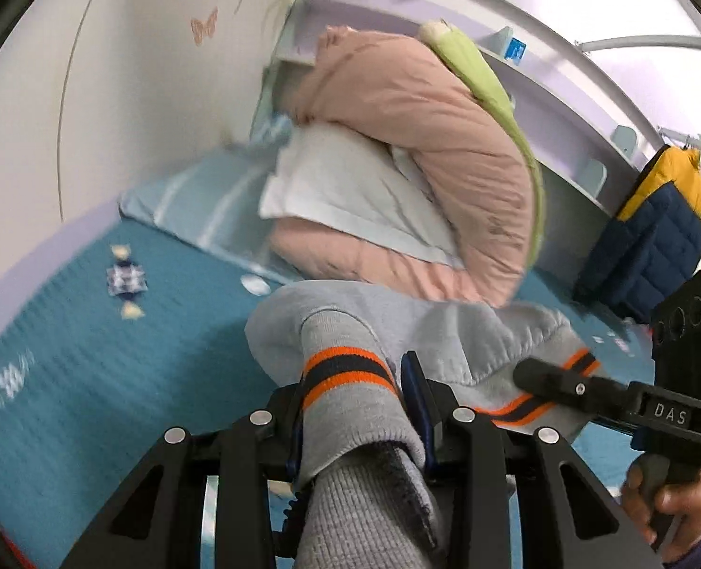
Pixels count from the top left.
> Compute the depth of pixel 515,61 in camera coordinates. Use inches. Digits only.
24.1
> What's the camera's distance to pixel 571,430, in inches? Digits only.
5.0
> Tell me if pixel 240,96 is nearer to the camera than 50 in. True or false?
true
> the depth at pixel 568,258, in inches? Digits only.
40.4
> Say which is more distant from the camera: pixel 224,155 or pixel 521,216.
pixel 224,155
